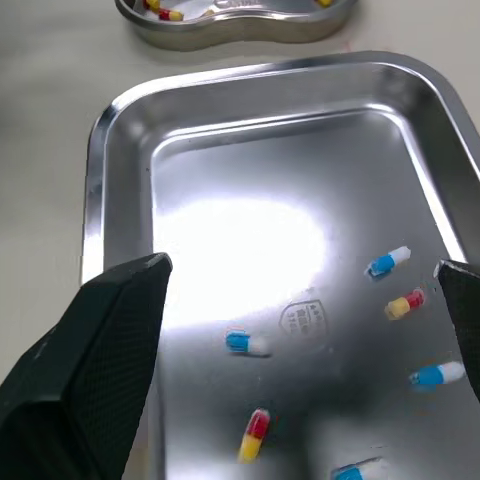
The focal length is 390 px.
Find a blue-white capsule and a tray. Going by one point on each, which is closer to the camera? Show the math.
Blue-white capsule: pixel (239, 342), depth ≈ 18.2 cm
Tray: pixel (212, 22), depth ≈ 26.4 cm
Comparison: 18.2 < 26.4
Closer: blue-white capsule
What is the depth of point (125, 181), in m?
0.216
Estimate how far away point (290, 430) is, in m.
0.172
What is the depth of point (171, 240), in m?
0.211
